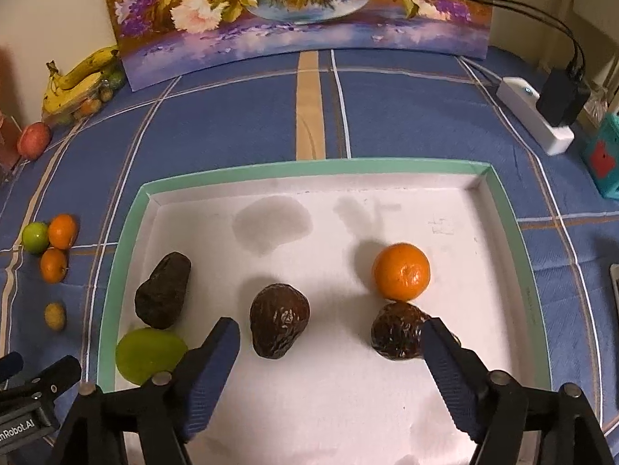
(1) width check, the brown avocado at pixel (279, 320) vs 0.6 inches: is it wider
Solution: yes
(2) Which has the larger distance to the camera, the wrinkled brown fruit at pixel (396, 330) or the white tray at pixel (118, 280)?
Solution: the white tray
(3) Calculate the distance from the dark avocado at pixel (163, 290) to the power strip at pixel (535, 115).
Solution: approx. 15.6 inches
